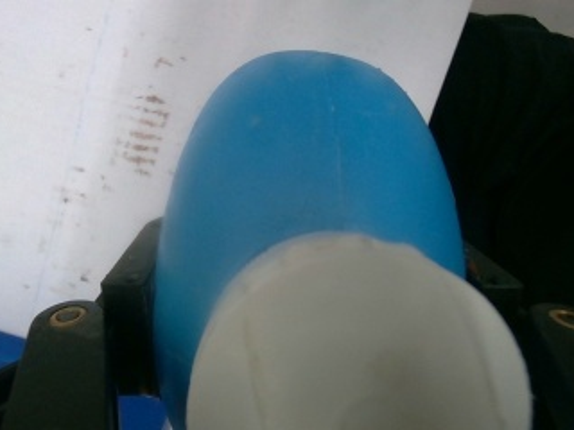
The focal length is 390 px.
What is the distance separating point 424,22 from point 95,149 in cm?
31.4

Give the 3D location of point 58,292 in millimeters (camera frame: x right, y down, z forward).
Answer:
(-221, 75, 356)

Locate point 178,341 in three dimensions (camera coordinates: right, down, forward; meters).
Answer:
(-0.022, 0.026, 0.078)

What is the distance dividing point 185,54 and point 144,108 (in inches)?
2.39

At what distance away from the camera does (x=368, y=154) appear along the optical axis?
0.08 meters

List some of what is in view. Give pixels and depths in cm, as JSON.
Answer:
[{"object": "white cap", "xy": [357, 341], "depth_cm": 6.0}]

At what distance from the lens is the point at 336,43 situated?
347 mm

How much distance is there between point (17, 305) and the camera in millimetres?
356

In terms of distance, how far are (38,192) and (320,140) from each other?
358 mm

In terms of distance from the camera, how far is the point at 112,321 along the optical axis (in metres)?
0.08

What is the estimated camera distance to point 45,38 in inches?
13.04

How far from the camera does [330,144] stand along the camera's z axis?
0.08 m

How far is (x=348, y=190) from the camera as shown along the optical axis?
7.6cm

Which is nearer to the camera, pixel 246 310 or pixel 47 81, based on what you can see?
pixel 246 310

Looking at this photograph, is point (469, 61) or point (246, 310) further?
point (469, 61)

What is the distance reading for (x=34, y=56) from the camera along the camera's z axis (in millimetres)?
332

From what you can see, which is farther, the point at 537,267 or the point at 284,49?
the point at 537,267
